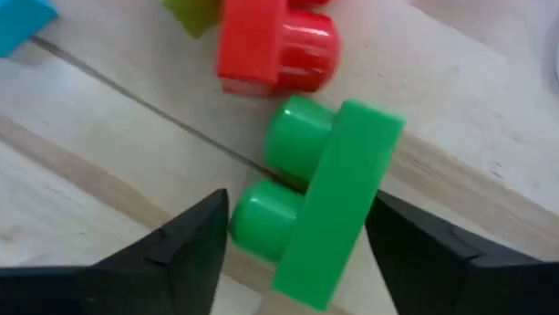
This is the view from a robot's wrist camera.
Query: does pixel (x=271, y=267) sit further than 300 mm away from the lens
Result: No.
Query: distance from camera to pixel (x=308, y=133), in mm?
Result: It's roughly 94 mm from the lens.
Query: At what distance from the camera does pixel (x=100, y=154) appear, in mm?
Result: Estimated at 123 mm.
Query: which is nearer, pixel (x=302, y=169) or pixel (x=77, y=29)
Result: It's pixel (x=302, y=169).
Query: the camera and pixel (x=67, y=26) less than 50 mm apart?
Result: No.
